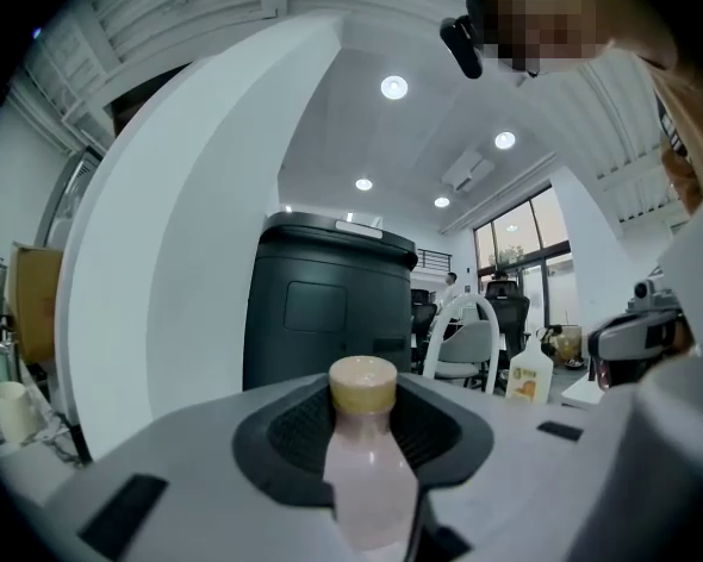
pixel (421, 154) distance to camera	3843 millimeters
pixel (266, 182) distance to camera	339 millimeters
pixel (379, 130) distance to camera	3415 millimeters
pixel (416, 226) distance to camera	6023 millimeters
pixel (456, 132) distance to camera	3087 millimeters
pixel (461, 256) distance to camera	5835 millimeters
